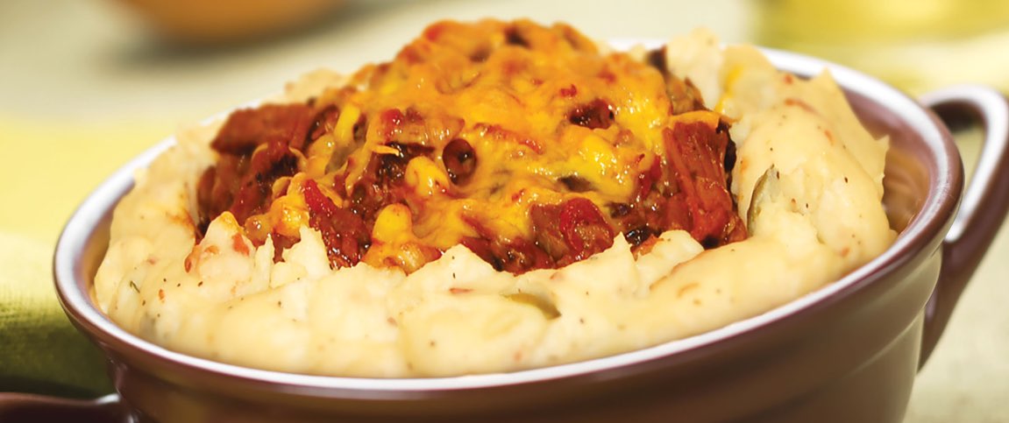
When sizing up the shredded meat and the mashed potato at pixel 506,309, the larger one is the mashed potato.
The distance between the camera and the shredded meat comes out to 0.277 meters.
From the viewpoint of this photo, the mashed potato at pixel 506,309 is 0.240 meters away.
